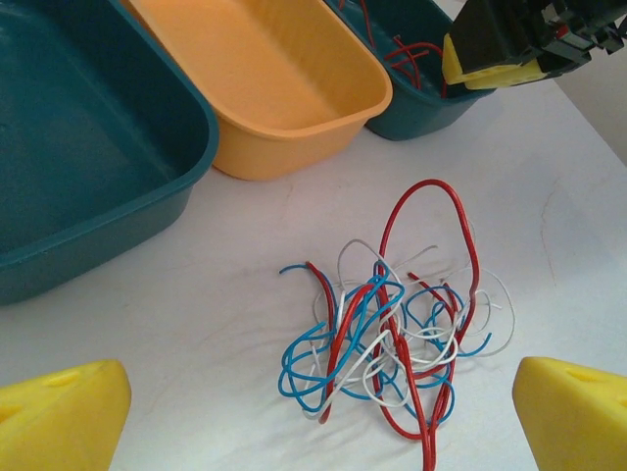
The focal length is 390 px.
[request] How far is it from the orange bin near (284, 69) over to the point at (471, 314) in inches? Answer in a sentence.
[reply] They're about 10.7 inches apart.
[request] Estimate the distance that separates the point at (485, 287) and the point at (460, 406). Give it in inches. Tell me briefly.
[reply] Just about 4.2 inches.
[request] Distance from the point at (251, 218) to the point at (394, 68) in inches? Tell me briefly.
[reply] roughly 11.3 inches
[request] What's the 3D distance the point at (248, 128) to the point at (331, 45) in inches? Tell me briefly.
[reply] Just about 6.4 inches.
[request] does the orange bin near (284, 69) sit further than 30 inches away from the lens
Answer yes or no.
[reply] no
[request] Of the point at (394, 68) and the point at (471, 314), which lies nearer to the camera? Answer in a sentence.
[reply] That's the point at (471, 314).
